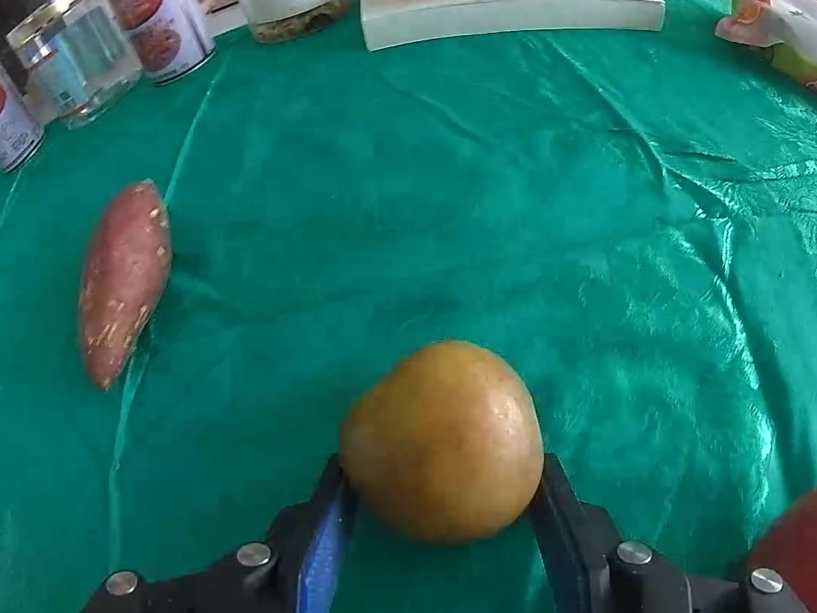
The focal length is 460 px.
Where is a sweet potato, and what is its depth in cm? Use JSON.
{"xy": [123, 291], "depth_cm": 14.6}
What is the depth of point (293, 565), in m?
0.07
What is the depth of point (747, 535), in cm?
11.2
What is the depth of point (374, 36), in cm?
23.8
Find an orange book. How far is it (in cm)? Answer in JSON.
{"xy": [508, 3], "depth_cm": 22.6}
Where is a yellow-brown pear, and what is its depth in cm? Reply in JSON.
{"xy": [441, 460], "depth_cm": 8.7}
